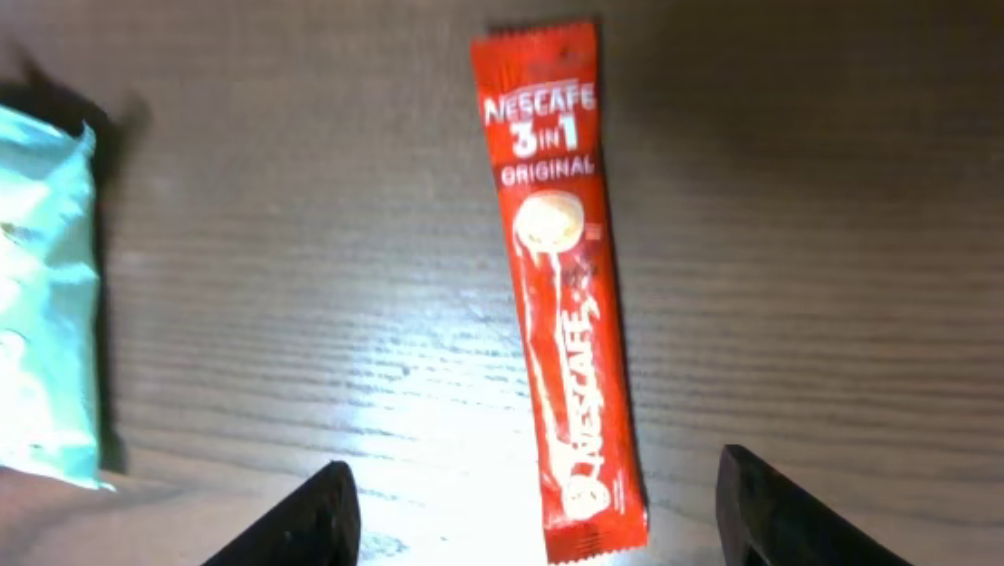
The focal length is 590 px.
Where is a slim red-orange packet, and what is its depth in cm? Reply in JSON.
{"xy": [537, 82], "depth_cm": 15.4}
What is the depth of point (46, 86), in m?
0.180
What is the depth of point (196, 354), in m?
0.196
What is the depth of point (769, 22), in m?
0.152
